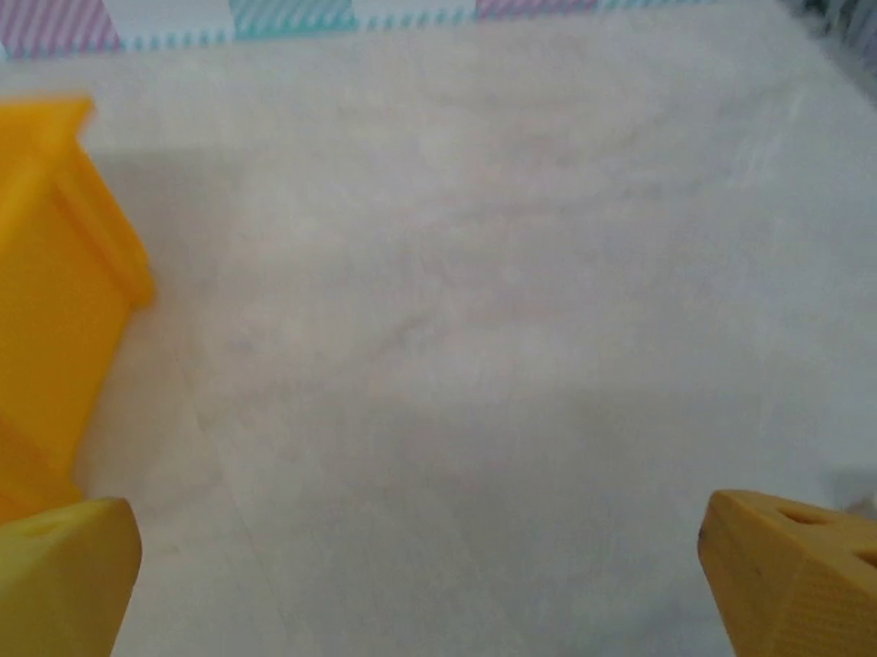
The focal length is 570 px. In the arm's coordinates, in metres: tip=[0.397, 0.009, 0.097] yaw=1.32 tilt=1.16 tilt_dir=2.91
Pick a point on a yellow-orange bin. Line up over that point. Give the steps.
Yellow-orange bin: at (26, 284)
Going straight down, the gripper lands at: (433, 632)
Error right in the picture: about -0.118 m
Error up in the picture: about 0.083 m
Picture right, in the arm's axes = (cos(yaw), sin(yaw)) = (cos(1.32), sin(1.32)) = (0.248, 0.969)
Picture up, in the arm's axes = (-sin(yaw), cos(yaw)) = (-0.969, 0.248)
Move = error right * picture right + error up * picture up = -0.118 * (0.248, 0.969) + 0.083 * (-0.969, 0.248) = (-0.110, -0.094) m
Target = tip + move = (0.397, 0.009) + (-0.110, -0.094) = (0.287, -0.085) m
Length of the move = sqrt((-0.110)^2 + (-0.094)^2) = 0.145 m
Lined up already (within 0.02 m)? 0.145 >= 0.02, so no
